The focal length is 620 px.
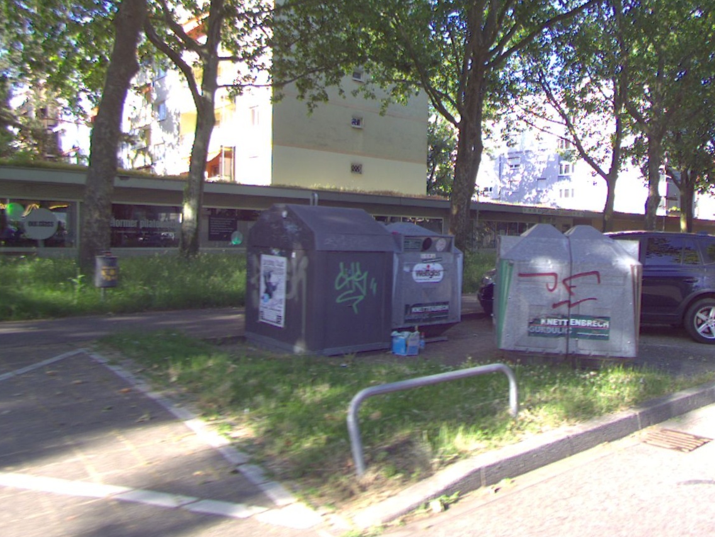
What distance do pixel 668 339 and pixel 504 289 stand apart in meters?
3.93

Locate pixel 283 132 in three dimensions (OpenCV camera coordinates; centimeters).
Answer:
(-399, -719, 3421)

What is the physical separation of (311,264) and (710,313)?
6264mm

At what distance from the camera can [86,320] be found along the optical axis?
8.96m

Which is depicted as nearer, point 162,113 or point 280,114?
point 280,114

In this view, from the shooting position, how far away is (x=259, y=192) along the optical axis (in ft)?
95.0

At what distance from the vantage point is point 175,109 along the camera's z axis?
40246 mm

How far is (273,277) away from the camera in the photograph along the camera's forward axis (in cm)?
787

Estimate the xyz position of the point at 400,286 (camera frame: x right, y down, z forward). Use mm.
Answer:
(569, 217, 8156)

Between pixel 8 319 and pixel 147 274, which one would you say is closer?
pixel 8 319

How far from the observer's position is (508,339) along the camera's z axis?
678cm

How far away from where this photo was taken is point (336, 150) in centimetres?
3651

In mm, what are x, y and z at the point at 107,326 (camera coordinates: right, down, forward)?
(-3272, 728, 8388)

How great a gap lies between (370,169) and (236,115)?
8.46m

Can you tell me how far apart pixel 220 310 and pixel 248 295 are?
2100 mm

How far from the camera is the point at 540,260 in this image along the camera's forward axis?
6680 mm

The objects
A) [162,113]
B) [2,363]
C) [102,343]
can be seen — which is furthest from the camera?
[162,113]

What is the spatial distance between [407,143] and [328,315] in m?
34.1

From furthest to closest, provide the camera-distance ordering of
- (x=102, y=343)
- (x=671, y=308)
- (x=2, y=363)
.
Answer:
(x=671, y=308) > (x=102, y=343) > (x=2, y=363)

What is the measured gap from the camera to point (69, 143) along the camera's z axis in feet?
189

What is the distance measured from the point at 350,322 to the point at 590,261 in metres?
2.82

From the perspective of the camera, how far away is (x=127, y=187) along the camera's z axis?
27.1m

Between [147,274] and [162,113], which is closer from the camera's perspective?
[147,274]
